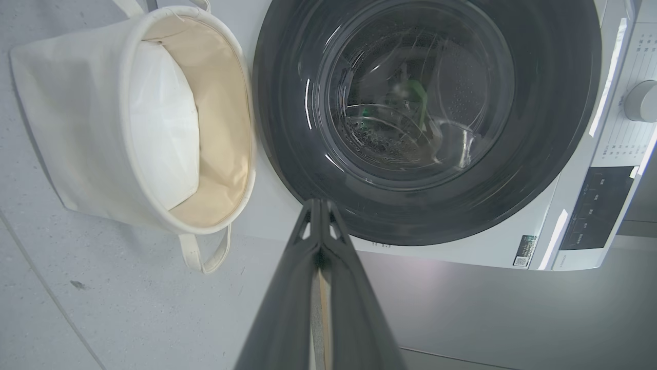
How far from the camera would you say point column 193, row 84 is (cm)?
~30cm
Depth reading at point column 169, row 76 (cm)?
~25cm
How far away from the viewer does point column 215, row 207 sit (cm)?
~35cm
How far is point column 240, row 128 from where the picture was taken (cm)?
~34cm
